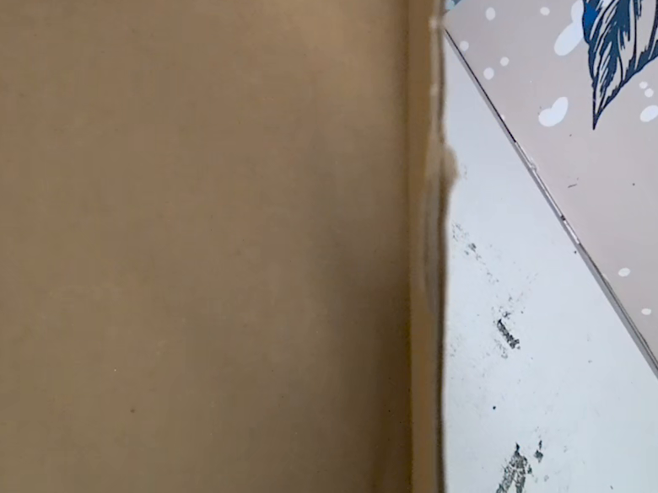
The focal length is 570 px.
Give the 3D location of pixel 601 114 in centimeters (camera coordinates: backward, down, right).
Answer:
(-45.9, -10.2, 22.9)

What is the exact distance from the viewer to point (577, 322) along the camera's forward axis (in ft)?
1.447

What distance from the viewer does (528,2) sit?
0.447 metres

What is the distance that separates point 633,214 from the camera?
0.485 meters

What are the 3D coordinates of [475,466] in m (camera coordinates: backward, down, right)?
(-0.323, 0.125, 0.089)

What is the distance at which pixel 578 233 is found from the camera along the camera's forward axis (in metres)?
0.520

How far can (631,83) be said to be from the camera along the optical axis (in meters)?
0.436

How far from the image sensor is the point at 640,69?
428mm

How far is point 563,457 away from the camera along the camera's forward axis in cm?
37.7

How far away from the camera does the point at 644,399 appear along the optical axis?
0.474 metres

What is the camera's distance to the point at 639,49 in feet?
1.384
